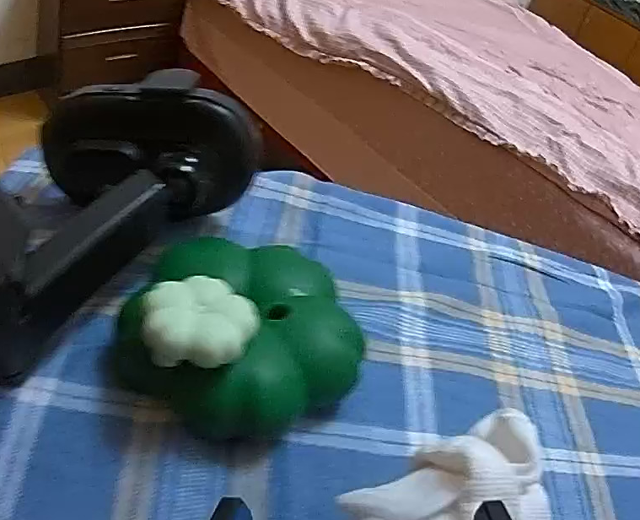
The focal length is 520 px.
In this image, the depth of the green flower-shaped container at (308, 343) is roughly 18.4 cm.
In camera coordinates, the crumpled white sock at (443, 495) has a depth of 13.6 cm.
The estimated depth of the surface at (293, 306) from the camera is 19.5 cm.
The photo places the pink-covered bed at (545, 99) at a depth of 93.1 cm.
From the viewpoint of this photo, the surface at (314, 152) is 117.9 cm away.
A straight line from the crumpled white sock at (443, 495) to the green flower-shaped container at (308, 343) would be 7.3 cm long.
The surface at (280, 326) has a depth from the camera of 18.5 cm.
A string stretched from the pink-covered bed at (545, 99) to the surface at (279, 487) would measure 97.9 cm.
